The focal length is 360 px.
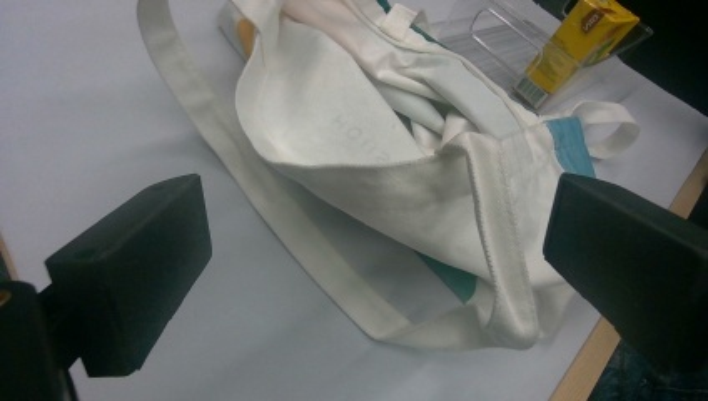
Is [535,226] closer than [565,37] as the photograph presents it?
Yes

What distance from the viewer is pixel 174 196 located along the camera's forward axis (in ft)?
0.25

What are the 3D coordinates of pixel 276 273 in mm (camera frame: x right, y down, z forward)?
(-46, 43, 216)

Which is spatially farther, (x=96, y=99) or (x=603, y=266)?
(x=96, y=99)

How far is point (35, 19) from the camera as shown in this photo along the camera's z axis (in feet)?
0.92

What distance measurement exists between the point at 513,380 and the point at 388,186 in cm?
15.5

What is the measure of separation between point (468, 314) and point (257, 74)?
0.17 metres

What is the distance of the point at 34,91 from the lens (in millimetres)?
241

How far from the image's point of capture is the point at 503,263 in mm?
143

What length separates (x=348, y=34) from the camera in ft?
0.97

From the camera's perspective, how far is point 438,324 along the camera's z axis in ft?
0.65

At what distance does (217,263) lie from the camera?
209mm

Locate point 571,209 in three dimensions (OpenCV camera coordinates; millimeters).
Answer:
(52, 2, 86)

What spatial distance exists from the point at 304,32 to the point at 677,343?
0.887ft

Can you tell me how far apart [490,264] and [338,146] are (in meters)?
0.11

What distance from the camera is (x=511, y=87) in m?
0.42

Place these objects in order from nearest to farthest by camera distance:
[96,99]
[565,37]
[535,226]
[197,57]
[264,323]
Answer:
[264,323], [535,226], [96,99], [197,57], [565,37]
